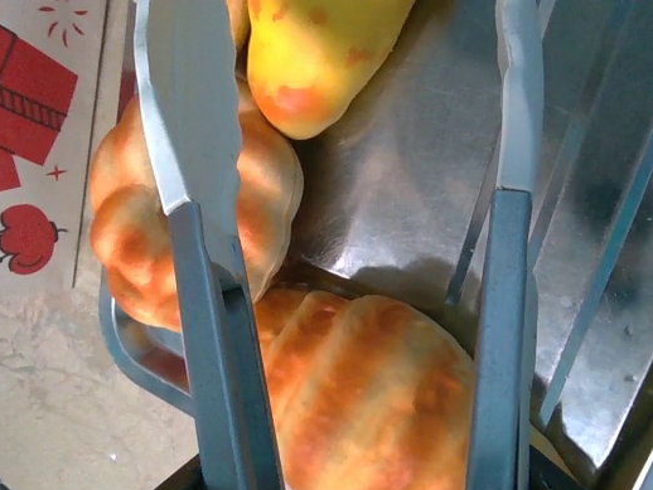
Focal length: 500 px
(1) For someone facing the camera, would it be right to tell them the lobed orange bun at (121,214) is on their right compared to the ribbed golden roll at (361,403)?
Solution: Yes
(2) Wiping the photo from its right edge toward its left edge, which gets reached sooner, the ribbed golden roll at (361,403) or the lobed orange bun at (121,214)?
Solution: The ribbed golden roll
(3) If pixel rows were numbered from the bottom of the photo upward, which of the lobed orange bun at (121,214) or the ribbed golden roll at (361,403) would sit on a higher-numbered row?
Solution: The lobed orange bun
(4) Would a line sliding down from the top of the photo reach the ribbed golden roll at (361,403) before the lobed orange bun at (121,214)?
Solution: No
